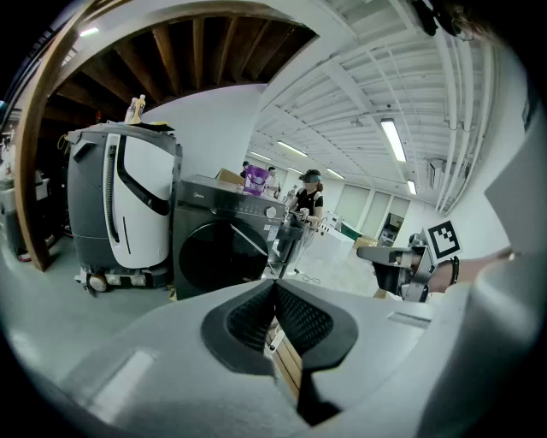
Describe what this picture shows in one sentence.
A fisheye view past black gripper jaws shows a workshop-like room with a dark front-loading washing machine, a large grey and white machine beside it, and a person standing in the background.

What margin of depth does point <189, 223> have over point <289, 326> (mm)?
~479 mm

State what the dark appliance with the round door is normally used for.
It is normally used for washing clothes.

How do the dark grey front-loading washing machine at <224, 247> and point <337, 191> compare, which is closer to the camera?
the dark grey front-loading washing machine at <224, 247>

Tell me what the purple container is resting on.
The washing machine

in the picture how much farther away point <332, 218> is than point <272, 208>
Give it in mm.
~5102 mm

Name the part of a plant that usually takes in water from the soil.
The roots

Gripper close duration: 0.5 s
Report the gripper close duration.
0.5 s

